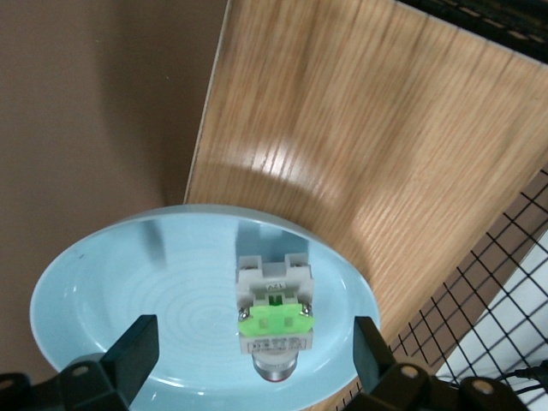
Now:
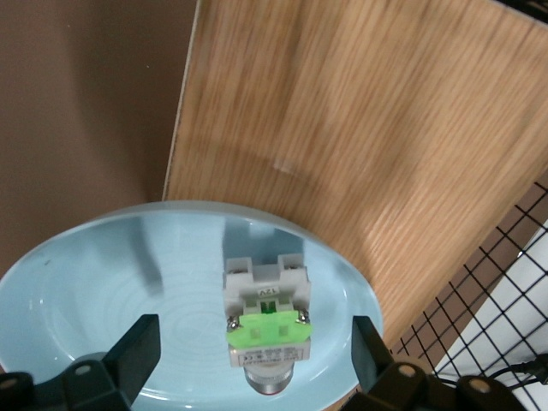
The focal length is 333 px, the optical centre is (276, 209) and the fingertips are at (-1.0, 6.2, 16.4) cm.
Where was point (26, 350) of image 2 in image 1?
[58, 335]
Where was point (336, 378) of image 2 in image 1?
[337, 369]
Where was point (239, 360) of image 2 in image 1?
[248, 348]
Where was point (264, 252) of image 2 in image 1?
[272, 251]
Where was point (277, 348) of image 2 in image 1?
[283, 337]
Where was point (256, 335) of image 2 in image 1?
[264, 325]
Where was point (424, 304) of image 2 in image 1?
[420, 303]
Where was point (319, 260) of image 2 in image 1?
[322, 260]
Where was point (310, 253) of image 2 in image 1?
[314, 253]
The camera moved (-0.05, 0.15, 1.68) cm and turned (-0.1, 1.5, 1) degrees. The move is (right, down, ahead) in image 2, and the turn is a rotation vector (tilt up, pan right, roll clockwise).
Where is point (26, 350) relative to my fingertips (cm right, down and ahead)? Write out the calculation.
In image 1: (58, 335)
Lens distortion: small
Corrected for the turn = (58, 335) rotated by (0.1, -1.5, -1) degrees = (48, 340)
Disparity in x = 48 - 26 = 22 px
Pixels from centre = 48 - 276 = -228 px
Depth = (focal length * move right - pixels from centre * move ahead) / disparity = (333 * (-0.05) - (-228) * 1.68) / 22 = (-16.65 - (-383.04)) / 22 = 366.39 / 22 = 16.7 cm
Right of the camera ~ -12.7 cm
Down from the camera ~ 7.1 cm
From the fingertips = (right, down, depth) - fingertips = (-12.7, 7.1, 16.7) - (-1.0, 6.2, 16.4) = (-11.7, 0.9, 0.3) cm
Would closing now pinch that exact spot? no
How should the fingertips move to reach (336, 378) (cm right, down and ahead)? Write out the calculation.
In image 1: (337, 369)
Lens distortion: small
Corrected for the turn = (337, 369) rotated by (0.1, -1.5, -1) degrees = (331, 367)
Disparity in y = 367 - 378 = -11 px
Pixels from centre = 367 - 209 = 158 px
Depth = (focal length * move down - pixels from centre * move ahead) / disparity = (333 * 0.15 - 158 * 1.68) / (-11) = (49.95 - 265.44) / (-11) = -215.49 / (-11) = 19.6 cm
Right of the camera = (x - centre x) * depth / focal length = (336 - 276) * 19.6 / 333 = 3.5 cm
Down from the camera = (y - centre y) * depth / focal length = (378 - 209) * 19.6 / 333 = 9.9 cm
From the fingertips = (right, down, depth) - fingertips = (3.5, 9.9, 19.6) - (-1.0, 6.2, 16.4) = (4.5, 3.7, 3.2) cm
Would closing now pinch that exact spot? no
